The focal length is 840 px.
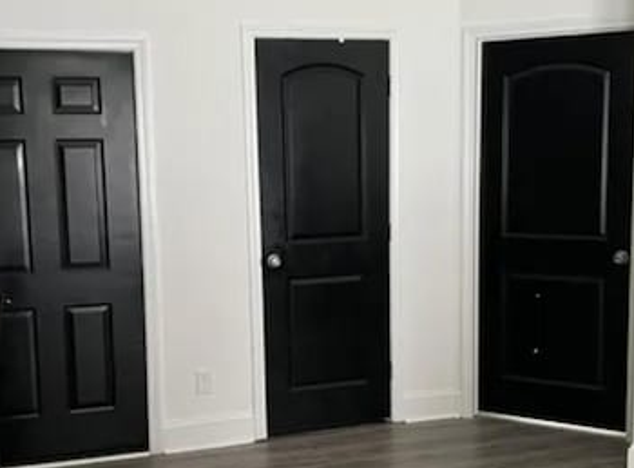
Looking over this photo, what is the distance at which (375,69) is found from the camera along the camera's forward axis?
4.28 m

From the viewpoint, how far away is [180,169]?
404 centimetres

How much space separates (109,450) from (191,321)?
740mm

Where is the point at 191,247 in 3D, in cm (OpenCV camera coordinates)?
(-62, 7, 410)

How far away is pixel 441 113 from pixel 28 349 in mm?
2375

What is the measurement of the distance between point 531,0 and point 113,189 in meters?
2.27

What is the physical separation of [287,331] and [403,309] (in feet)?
2.12

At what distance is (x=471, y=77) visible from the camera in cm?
440

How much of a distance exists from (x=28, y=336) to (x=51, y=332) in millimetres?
105

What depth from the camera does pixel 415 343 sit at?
4525 millimetres

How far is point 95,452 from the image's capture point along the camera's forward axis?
4090mm

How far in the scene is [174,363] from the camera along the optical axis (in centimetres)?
415

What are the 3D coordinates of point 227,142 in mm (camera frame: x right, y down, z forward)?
(-437, -446, 4088)

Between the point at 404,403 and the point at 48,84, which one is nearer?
the point at 48,84

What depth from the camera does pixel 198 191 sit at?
407cm

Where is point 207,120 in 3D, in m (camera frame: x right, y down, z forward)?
(-0.53, -0.55, 4.05)

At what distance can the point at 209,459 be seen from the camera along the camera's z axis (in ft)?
13.3

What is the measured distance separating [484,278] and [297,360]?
111 centimetres

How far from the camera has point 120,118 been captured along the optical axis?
394cm
